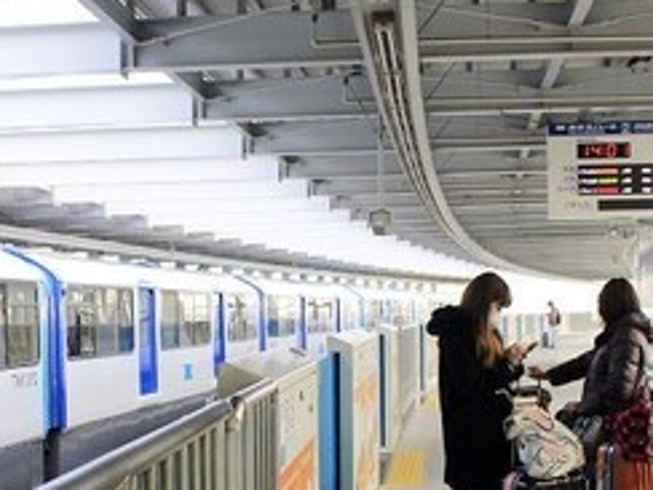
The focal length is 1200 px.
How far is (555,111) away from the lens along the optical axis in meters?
12.6

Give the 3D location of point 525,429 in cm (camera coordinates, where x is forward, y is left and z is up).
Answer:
(612, -101, -94)

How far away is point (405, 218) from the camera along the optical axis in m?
26.5

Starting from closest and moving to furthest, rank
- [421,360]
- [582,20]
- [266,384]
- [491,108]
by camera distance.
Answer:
1. [266,384]
2. [582,20]
3. [491,108]
4. [421,360]

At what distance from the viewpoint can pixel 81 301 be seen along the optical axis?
12.8 metres

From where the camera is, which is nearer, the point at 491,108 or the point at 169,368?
the point at 491,108

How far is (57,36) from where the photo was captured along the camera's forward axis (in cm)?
958

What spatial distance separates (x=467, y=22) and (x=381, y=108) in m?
1.05

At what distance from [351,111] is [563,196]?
223 cm

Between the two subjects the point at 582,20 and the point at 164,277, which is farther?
the point at 164,277

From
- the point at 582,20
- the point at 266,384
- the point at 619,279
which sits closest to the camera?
the point at 266,384

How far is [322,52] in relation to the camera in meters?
9.01

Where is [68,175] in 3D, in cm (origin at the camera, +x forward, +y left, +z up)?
(1642, 354, 95)

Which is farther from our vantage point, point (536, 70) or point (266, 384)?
point (536, 70)

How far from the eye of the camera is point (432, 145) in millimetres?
14360

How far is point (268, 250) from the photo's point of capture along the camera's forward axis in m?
34.4

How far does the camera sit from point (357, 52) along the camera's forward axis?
9140 millimetres

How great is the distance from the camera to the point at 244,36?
9.32 m

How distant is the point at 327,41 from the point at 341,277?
4158 centimetres

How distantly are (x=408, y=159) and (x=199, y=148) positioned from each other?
9.09ft

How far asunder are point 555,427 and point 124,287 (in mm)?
8942

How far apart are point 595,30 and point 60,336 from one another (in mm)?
5936

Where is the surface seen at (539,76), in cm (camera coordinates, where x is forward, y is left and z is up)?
(1223, -210, 166)
